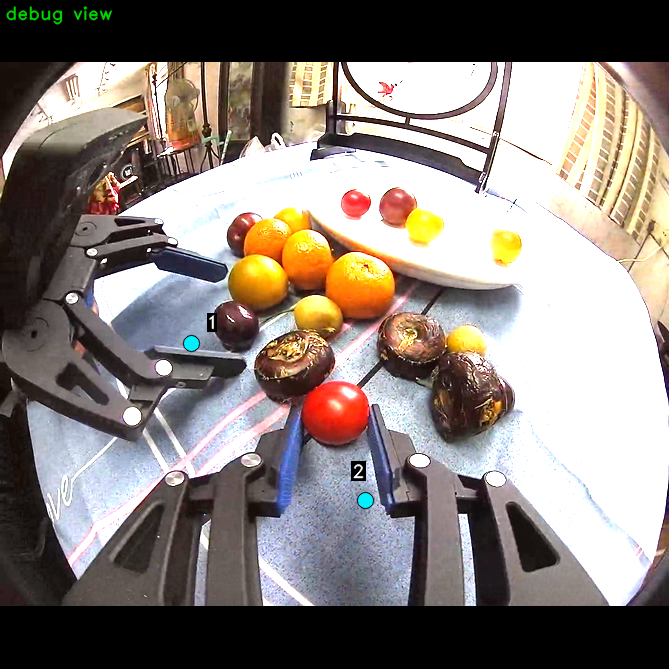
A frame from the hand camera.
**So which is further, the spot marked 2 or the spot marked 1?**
the spot marked 1

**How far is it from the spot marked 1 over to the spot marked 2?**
13.9 cm

